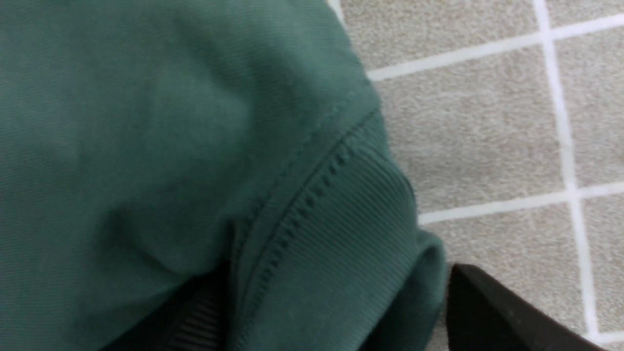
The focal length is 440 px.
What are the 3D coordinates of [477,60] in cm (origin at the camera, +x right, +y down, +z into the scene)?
(3.9, -3.1, 11.1)

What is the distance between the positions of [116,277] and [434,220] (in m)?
0.085

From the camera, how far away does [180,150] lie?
0.105m

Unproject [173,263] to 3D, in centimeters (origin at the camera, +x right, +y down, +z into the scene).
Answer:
(-3.7, 2.0, 11.0)

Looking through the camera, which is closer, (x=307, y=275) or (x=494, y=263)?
(x=307, y=275)

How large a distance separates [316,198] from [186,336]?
39 mm

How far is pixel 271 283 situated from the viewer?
0.317 feet

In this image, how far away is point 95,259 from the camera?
11.6cm

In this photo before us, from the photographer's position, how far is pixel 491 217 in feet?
0.386

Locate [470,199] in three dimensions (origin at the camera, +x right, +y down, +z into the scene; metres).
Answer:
(0.040, 0.004, 0.117)

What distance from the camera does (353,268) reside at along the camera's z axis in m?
0.095

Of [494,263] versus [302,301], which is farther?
[494,263]

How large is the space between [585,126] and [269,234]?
0.271 ft

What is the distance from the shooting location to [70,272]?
0.384ft

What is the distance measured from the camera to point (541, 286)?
0.120 metres

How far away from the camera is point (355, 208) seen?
93mm

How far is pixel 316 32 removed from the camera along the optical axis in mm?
104

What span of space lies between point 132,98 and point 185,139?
0.056 ft

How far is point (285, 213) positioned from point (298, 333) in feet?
0.089

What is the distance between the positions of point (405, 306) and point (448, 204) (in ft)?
0.095
